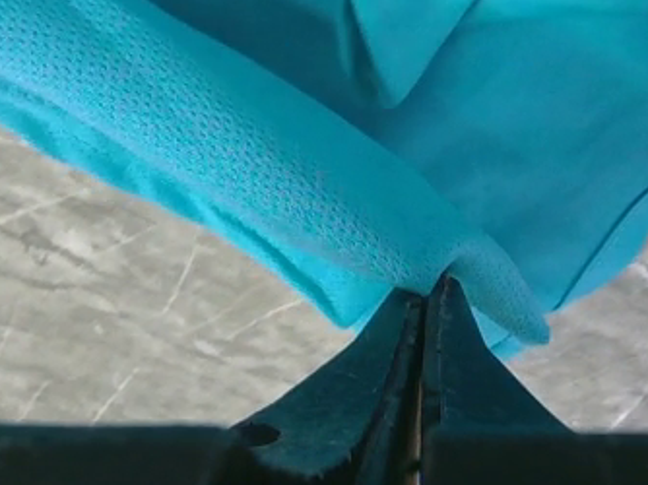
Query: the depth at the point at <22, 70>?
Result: Roughly 16 centimeters from the viewpoint.
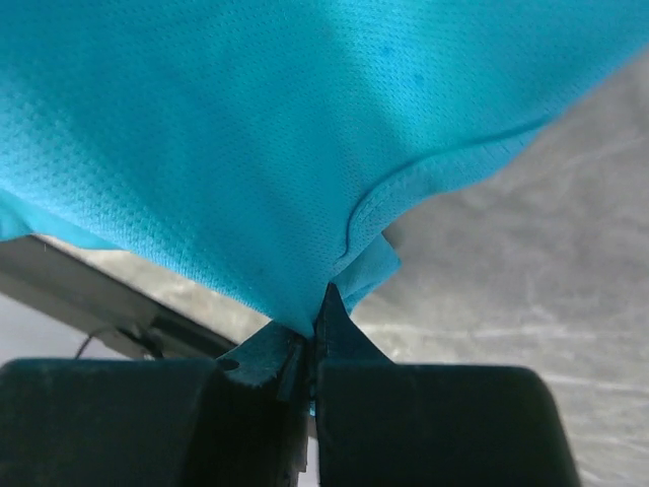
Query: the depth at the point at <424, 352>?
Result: Roughly 21 centimeters from the viewpoint.
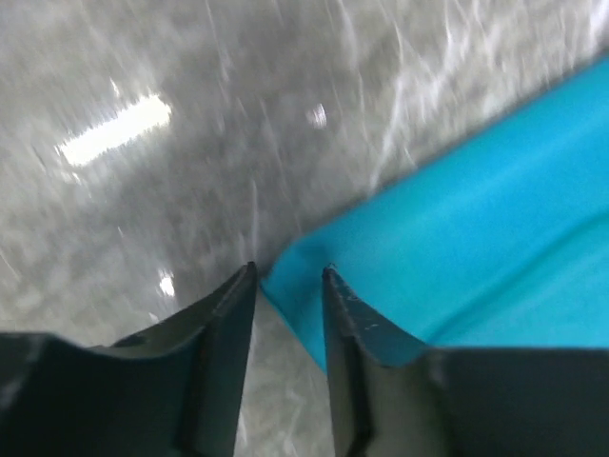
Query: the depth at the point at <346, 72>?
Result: Roughly 14 centimeters from the viewpoint.
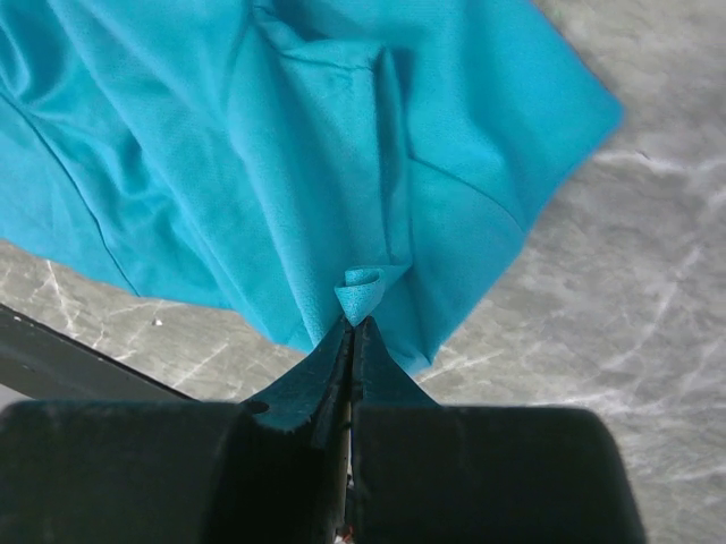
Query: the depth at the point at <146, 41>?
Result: Roughly 19 centimeters from the viewpoint.
